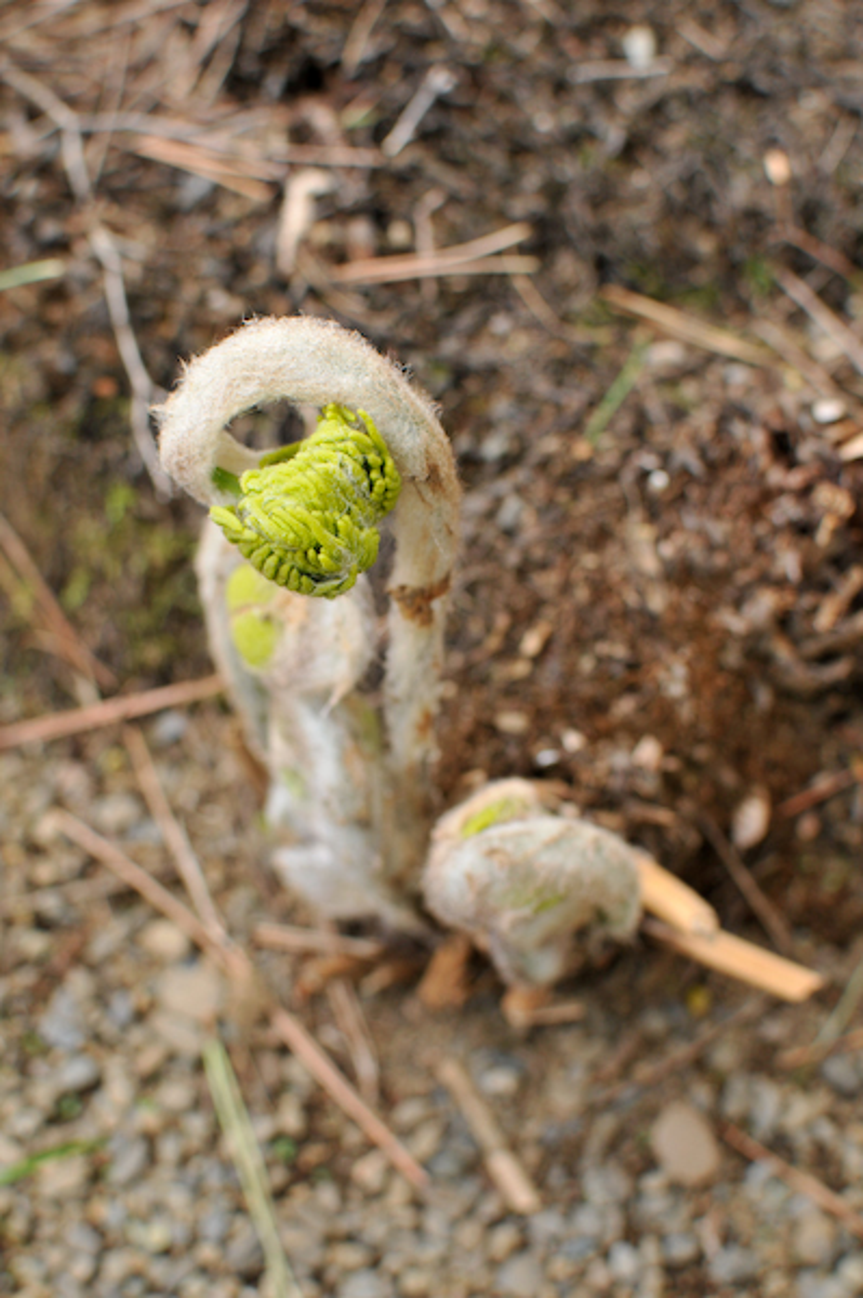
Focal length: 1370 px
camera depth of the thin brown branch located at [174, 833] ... 27.0 cm
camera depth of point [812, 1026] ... 25.2 cm
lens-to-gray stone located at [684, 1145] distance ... 24.1 cm
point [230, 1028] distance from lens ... 24.8 cm
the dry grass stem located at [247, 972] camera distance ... 25.5 cm
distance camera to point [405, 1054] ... 25.1 cm
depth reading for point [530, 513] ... 26.0 cm
